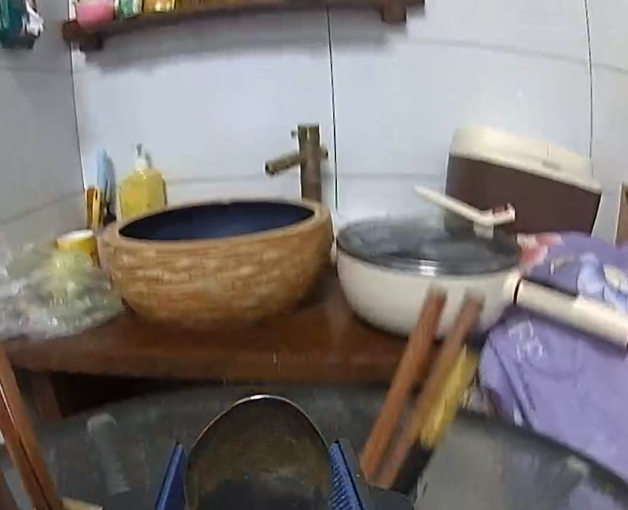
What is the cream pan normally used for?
cooking food
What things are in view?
In view are a round basin, a faucet, a yellow pump bottle, a cream pan with a glass lid, a purple cloth, a brown and cream container, a plastic bag, wooden sticks, a wall shelf and a rounded metal utensil between blue gripper pads.
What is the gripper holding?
The gripper is holding a rounded metal object that looks like the bowl of a spoon or ladle.
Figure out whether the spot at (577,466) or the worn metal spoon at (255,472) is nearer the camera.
the worn metal spoon at (255,472)
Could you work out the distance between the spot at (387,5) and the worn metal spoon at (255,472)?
37.8 in
